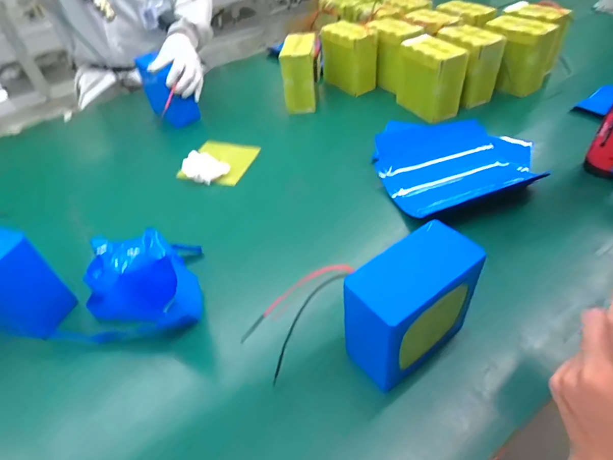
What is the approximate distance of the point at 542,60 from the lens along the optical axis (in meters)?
0.869

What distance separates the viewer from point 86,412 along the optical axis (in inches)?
18.33

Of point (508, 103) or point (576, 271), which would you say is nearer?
point (576, 271)

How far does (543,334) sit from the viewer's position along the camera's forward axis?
1.582 ft

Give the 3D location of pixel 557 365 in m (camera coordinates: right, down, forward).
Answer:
(0.301, 0.162, 0.457)

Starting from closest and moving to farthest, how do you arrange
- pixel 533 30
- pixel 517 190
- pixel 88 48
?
pixel 517 190 → pixel 533 30 → pixel 88 48

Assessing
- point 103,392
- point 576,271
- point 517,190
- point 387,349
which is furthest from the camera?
point 517,190

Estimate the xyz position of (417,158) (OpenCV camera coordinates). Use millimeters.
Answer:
(213, -137, 730)

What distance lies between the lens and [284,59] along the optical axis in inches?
33.67

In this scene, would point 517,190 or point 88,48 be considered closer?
point 517,190

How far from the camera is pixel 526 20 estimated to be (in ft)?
2.926

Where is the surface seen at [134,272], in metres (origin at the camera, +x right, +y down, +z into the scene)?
(-0.213, 0.053, 0.471)

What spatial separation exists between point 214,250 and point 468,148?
55.4 centimetres

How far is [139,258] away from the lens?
469 millimetres

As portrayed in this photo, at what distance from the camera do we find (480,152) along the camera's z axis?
0.722 m

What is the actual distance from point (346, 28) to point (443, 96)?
0.994ft

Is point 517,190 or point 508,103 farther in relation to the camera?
point 508,103

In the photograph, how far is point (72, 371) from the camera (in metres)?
0.511

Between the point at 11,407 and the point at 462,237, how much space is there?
0.595 m

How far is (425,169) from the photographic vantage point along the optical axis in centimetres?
70.0

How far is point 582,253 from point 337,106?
0.628 metres

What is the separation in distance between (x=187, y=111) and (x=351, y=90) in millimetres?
449

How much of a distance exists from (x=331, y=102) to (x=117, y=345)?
2.437ft
